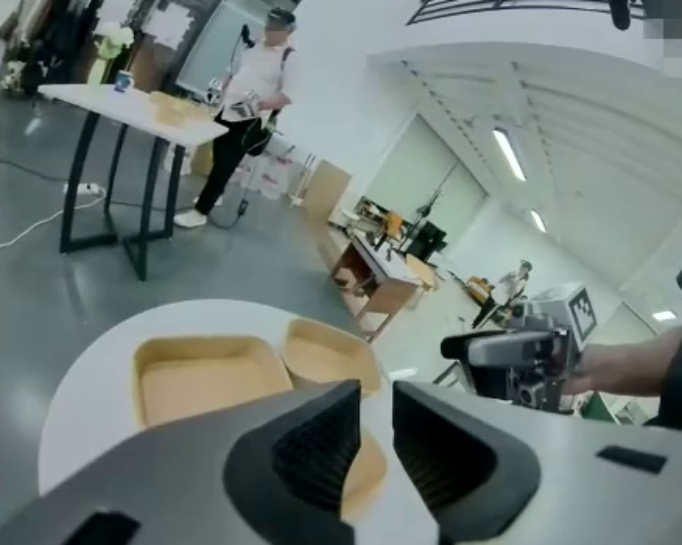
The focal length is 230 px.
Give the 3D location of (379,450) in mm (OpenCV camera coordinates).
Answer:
(39, 214, 240)

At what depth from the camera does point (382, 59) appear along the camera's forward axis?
247.3 cm

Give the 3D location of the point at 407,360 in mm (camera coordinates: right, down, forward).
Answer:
(601, 827, 2056)

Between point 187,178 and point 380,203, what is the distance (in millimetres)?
3058

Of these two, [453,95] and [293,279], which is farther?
[453,95]

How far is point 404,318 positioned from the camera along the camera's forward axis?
271.8 cm

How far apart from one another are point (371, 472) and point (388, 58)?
3689 mm

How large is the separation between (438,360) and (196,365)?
2.50m

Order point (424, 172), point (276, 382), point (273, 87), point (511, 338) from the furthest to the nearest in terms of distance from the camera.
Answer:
point (424, 172)
point (273, 87)
point (276, 382)
point (511, 338)

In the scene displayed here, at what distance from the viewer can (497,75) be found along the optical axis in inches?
59.37

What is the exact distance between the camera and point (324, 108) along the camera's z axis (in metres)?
2.79

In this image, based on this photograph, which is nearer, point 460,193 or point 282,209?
point 282,209

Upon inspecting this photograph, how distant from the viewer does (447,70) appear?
2.16 meters

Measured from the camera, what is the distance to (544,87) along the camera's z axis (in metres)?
1.28

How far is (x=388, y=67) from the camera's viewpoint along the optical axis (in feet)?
8.72

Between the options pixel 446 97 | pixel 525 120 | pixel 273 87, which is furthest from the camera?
pixel 446 97

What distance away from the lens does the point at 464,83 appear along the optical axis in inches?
84.99

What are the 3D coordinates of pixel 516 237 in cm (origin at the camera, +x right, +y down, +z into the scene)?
(366.6, -75.4, 411.7)

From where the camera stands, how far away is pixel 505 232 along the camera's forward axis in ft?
13.94

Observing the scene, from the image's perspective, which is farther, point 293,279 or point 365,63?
point 365,63

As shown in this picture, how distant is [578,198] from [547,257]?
6.317 ft

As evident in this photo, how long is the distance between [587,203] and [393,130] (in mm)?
3099

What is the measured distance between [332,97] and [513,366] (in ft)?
11.58
